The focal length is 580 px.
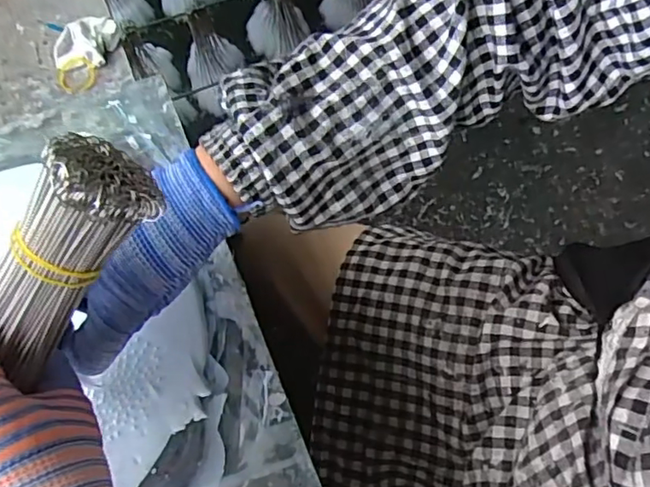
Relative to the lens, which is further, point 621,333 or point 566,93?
point 621,333

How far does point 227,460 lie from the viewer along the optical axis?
0.335 m

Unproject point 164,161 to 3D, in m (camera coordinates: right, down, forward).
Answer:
(-0.117, -0.060, 0.420)

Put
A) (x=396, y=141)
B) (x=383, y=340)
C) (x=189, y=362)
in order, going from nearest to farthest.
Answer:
(x=396, y=141) → (x=189, y=362) → (x=383, y=340)

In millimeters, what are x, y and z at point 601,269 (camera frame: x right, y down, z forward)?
(219, 21, 460)

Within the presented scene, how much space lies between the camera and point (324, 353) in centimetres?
54.1

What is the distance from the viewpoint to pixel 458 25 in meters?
0.289

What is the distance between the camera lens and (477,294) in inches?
18.99

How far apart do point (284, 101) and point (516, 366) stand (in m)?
0.286

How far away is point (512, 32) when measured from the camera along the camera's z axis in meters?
0.293

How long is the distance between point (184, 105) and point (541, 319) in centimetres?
82.5

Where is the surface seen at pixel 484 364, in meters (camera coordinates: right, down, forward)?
(0.125, 0.095, 0.453)

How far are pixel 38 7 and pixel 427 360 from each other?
449 mm

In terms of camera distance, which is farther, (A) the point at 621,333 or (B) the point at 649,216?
(B) the point at 649,216

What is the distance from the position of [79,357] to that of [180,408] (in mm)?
77

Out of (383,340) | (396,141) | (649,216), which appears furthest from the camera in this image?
(649,216)

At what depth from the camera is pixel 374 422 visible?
1.694 ft

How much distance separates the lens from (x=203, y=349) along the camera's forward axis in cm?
36.0

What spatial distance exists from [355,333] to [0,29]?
0.401 metres

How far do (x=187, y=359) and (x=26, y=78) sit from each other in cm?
27.5

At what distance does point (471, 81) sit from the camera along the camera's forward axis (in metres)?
0.318

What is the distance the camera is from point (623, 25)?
287 mm
